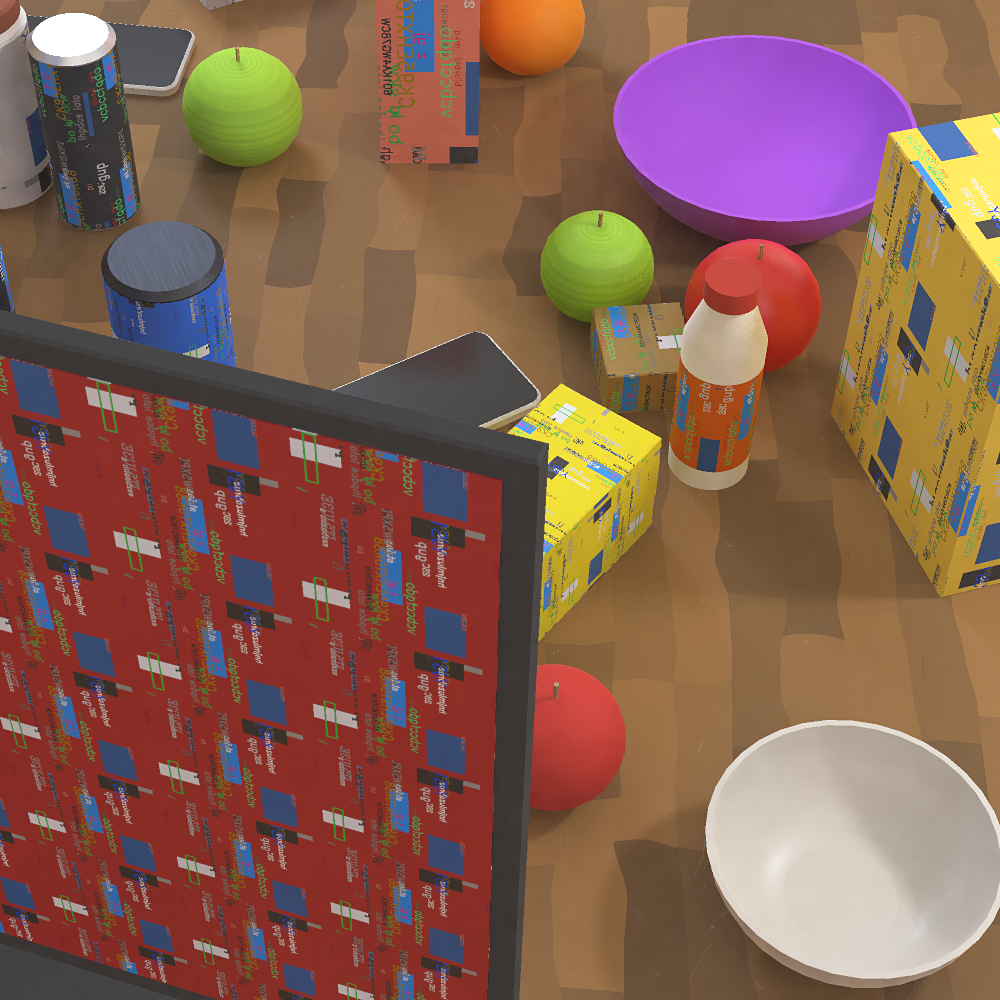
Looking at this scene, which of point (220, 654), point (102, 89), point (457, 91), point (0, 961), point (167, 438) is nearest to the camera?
point (167, 438)

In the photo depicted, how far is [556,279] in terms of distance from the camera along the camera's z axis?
3.837 ft

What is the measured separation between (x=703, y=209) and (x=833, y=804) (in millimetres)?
402

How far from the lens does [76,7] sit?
1421 mm

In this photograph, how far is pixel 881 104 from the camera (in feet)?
4.198

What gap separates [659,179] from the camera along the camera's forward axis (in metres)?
1.277

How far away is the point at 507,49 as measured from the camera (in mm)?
1336

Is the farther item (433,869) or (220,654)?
(433,869)

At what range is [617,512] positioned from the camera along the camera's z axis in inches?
40.90

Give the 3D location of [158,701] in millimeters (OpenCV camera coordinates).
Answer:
(-104, 61, 595)

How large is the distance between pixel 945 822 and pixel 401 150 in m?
0.599

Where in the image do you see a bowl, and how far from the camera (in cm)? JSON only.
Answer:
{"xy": [854, 853], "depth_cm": 94.7}

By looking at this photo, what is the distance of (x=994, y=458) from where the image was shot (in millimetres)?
983

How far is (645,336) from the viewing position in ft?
3.776

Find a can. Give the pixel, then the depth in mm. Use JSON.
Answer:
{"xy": [84, 120], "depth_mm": 1184}

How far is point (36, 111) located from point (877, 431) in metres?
0.561

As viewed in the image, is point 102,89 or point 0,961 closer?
point 0,961

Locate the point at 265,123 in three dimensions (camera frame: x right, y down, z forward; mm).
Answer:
(-151, -242, 1254)

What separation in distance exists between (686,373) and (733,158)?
0.991 feet
